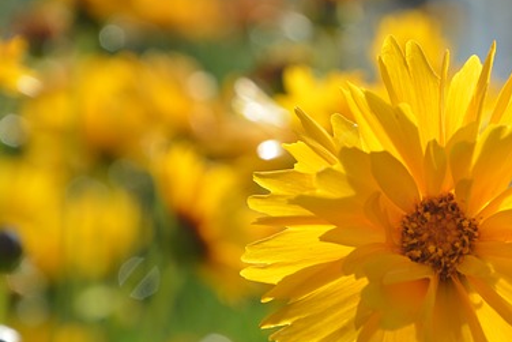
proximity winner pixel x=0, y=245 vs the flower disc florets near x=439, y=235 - The flower disc florets near x=439, y=235.
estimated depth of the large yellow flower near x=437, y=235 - 264 mm.
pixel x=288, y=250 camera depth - 254 mm.
